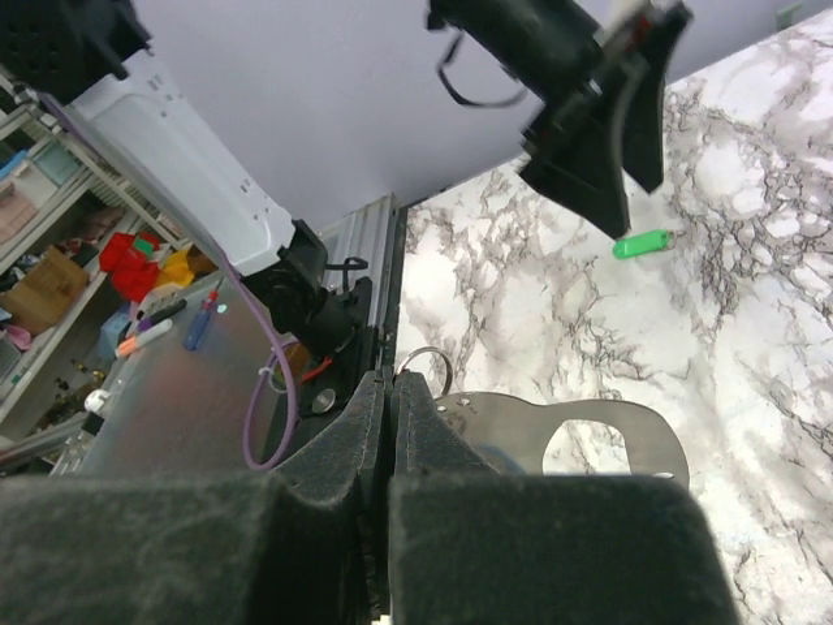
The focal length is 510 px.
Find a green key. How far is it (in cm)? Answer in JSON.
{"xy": [657, 240], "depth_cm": 44.8}
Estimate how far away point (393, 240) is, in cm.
70.7
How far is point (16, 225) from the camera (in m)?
2.04
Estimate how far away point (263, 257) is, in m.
0.47
